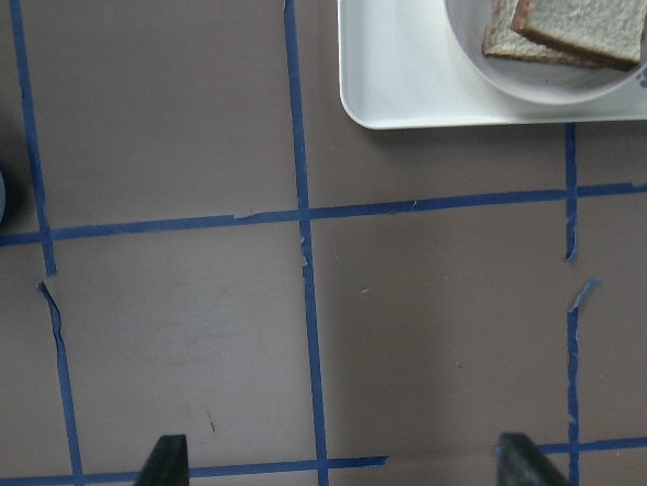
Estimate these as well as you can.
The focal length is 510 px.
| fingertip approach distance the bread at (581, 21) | 26.8 cm |
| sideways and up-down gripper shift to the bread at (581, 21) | 20.9 cm to the right, 22.2 cm up |
